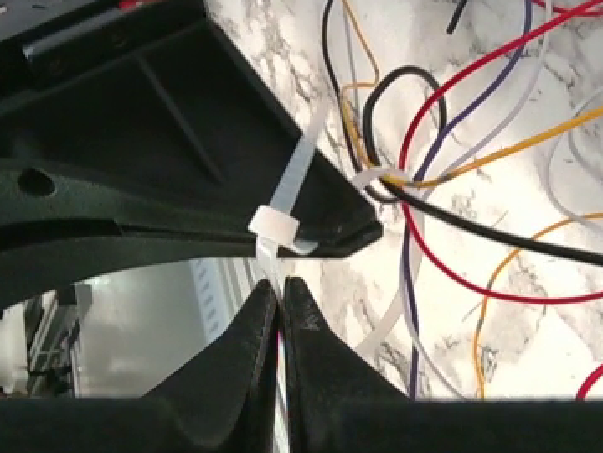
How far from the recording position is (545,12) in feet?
0.770

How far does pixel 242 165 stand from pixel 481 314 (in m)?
0.143

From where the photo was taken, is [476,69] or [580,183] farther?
[476,69]

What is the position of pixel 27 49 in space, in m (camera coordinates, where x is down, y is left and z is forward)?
(-0.045, 0.070, 0.166)

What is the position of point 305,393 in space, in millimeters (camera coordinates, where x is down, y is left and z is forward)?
(21, 0, 83)

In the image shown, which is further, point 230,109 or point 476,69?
point 476,69

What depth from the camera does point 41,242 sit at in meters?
0.170

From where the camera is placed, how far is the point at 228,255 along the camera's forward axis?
16.1 cm

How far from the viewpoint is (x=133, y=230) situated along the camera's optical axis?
0.166 metres

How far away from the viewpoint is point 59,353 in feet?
3.019

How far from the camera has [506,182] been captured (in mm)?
250

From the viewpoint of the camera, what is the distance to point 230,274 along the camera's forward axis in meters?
0.453

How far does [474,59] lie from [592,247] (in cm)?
9.0

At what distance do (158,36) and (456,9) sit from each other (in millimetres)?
147

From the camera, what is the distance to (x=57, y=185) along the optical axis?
154 millimetres

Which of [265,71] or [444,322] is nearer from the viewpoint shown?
[444,322]

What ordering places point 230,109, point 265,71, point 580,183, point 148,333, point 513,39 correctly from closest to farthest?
1. point 230,109
2. point 580,183
3. point 513,39
4. point 265,71
5. point 148,333

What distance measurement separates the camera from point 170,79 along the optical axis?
17.1 cm

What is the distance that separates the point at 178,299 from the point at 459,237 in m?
0.318

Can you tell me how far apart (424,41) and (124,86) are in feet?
0.534

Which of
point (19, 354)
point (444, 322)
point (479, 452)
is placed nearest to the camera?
point (479, 452)

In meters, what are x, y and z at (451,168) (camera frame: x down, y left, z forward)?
(-0.024, -0.062, 0.273)

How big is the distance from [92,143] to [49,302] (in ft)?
2.481
